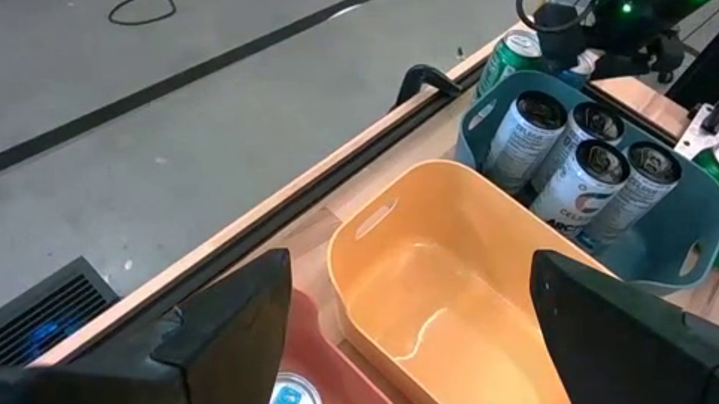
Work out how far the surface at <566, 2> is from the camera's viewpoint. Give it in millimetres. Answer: Close to 490 mm.
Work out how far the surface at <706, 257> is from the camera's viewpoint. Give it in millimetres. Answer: Close to 458 mm.
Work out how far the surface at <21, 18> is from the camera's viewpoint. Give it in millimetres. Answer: Close to 1856 mm.
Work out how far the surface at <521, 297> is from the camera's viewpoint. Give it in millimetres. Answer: Close to 504 mm.
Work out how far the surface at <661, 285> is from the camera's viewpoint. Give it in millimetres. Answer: Close to 428 mm.
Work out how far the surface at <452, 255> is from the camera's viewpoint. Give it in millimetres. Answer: Close to 532 mm.
